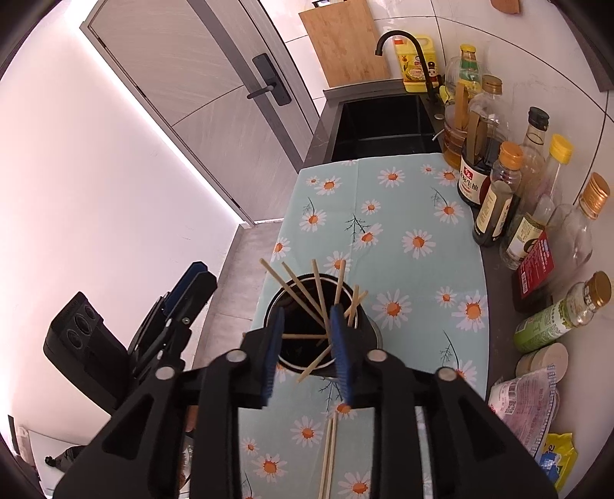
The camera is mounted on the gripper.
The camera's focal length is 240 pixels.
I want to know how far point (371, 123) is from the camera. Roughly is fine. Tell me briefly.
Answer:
Depth: 826mm.
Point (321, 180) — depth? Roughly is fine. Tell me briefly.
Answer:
574mm from the camera.
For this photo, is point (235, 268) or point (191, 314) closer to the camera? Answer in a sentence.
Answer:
That's point (191, 314).
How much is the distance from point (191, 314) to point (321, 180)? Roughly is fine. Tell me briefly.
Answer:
Around 493mm, point to point.
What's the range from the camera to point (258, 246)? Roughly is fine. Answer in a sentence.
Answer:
The camera is 1798mm from point (258, 246).
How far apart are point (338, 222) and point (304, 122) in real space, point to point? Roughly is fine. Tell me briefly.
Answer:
Straight line: 780mm.
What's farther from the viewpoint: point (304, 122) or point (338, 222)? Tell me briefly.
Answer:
Point (304, 122).
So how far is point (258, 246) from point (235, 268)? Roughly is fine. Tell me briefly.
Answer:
About 250mm, straight-line.
